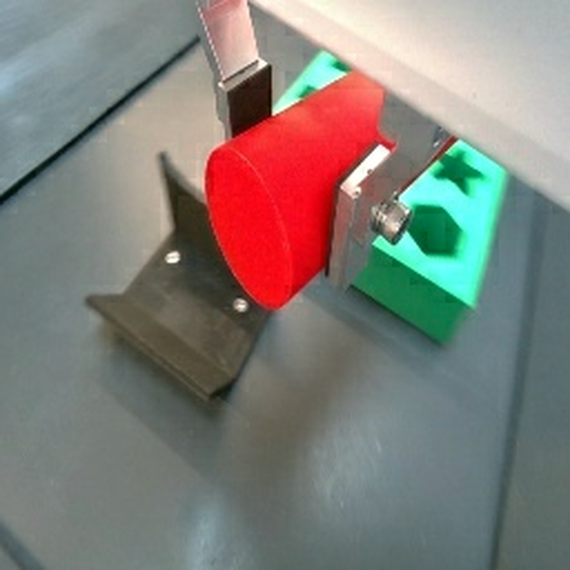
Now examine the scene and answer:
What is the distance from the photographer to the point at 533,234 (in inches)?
14.88

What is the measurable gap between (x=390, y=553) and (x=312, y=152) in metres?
0.215

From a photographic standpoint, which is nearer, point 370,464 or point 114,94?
point 370,464

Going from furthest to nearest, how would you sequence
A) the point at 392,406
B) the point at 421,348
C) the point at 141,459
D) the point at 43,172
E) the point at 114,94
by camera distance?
the point at 114,94, the point at 43,172, the point at 421,348, the point at 392,406, the point at 141,459

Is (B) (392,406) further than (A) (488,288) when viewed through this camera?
No

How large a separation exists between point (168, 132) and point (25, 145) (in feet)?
0.489

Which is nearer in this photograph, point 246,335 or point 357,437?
point 357,437

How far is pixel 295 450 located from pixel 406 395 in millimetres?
100

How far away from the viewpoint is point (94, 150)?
0.402m

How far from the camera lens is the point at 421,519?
0.245m

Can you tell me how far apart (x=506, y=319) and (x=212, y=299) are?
0.275 meters

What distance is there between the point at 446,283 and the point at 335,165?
7.55 inches

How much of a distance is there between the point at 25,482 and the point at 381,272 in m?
0.298

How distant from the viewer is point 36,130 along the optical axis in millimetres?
376

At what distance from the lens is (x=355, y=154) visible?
5.21 inches

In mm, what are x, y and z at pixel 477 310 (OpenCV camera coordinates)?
(190, 18, 329)

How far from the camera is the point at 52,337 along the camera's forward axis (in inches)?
11.54

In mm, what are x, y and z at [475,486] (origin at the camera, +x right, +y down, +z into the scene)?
(147, 113, 257)

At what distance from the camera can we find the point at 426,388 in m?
0.291

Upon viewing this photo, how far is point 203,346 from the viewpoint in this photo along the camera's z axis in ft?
0.951

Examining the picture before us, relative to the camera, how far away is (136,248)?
1.118 feet

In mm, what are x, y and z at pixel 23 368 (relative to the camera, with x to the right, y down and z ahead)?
(-207, 51, 279)

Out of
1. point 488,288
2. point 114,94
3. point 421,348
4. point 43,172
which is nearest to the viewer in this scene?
point 421,348
